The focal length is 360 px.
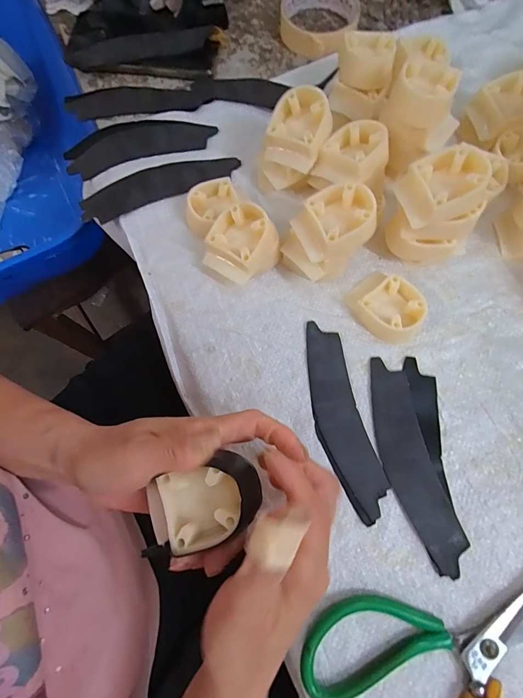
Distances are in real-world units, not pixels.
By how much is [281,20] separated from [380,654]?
597mm

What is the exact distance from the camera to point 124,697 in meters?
0.233

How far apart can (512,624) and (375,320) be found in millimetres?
228

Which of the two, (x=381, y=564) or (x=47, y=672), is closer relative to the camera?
(x=47, y=672)

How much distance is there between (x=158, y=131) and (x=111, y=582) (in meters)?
0.395

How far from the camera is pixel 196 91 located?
379mm

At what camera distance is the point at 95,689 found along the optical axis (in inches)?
8.61

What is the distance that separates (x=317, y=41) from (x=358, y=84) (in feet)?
0.332

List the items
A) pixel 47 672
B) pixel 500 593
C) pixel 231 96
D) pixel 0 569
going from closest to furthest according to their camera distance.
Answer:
pixel 0 569 < pixel 47 672 < pixel 500 593 < pixel 231 96

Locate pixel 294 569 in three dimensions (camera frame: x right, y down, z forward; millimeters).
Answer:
(16, 107, 174)

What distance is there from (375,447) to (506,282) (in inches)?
7.57

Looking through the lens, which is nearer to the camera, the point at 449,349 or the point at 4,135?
the point at 449,349

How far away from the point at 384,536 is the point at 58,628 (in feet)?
0.730

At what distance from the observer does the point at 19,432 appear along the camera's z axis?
0.736ft

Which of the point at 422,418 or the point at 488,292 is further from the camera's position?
the point at 488,292

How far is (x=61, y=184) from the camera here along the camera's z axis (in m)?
0.646

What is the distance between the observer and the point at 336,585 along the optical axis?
256 millimetres

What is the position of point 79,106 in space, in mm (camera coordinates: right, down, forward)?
(-193, -257, 380)

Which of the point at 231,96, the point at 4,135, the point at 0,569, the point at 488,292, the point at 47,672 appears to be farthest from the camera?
the point at 4,135

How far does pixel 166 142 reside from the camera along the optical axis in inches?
14.14

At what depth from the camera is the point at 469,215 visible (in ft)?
0.898

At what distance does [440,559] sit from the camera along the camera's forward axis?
259 mm

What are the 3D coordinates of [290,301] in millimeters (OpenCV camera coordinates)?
(25, -42, 316)
